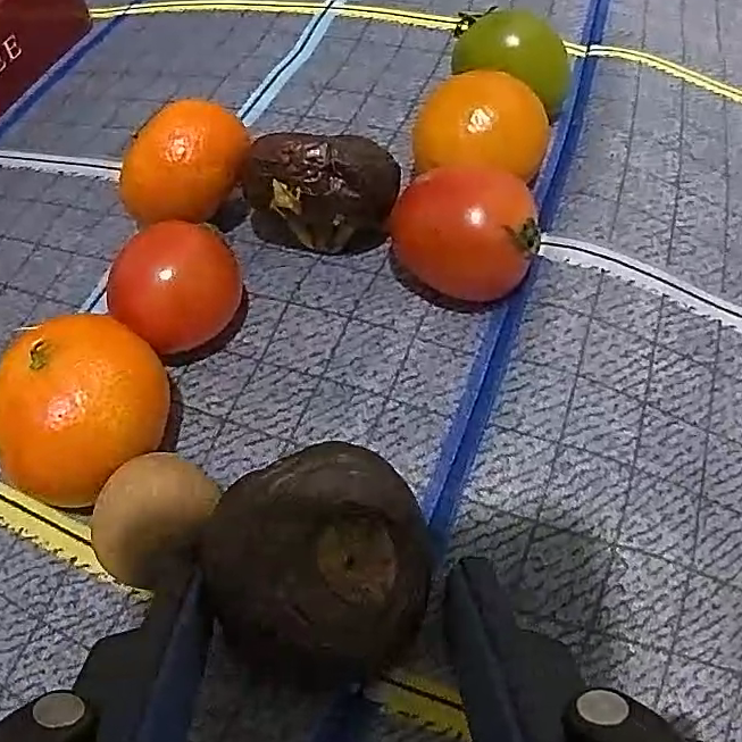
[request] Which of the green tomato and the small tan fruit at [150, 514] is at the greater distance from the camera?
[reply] The green tomato.
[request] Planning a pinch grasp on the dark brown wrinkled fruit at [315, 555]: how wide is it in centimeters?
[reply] That'd be about 3.6 cm.
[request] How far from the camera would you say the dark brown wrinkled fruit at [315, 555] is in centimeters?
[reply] Around 10.3 cm.
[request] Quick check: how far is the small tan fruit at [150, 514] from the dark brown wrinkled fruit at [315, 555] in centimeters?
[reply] Best guess: 3.7 cm.
